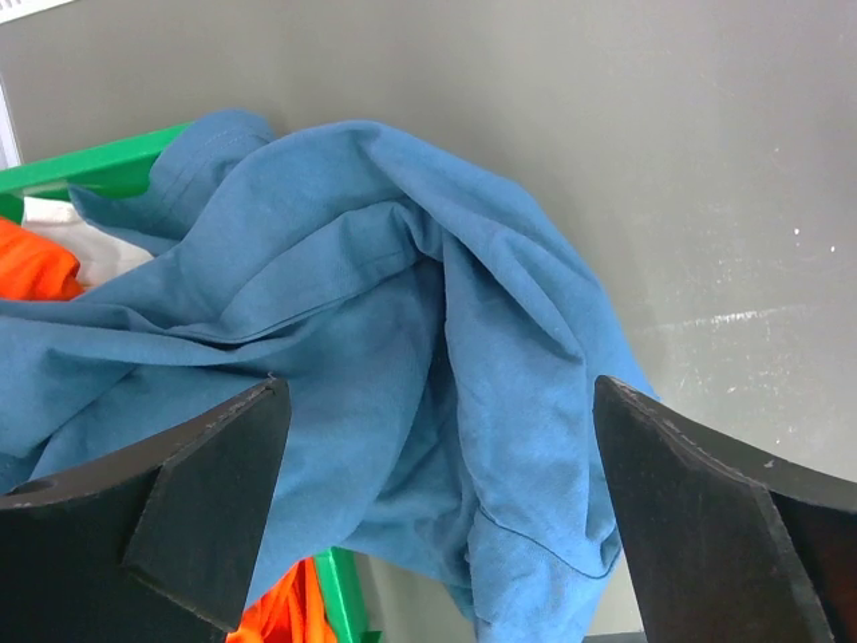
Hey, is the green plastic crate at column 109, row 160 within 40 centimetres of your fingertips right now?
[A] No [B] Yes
B

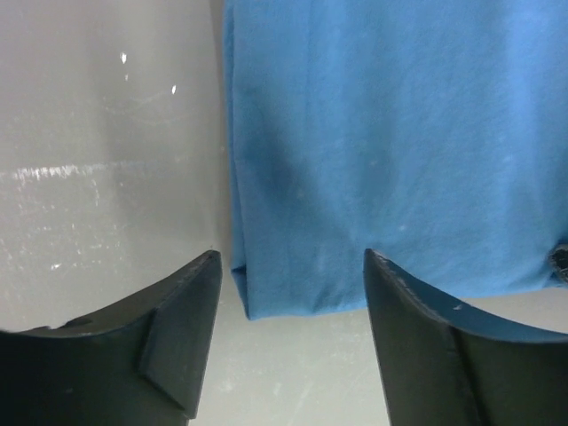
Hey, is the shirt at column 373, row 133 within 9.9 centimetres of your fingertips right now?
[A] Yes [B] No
A

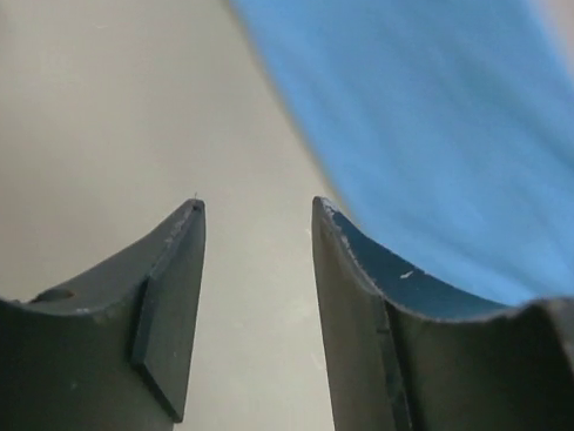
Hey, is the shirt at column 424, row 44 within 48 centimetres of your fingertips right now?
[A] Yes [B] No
A

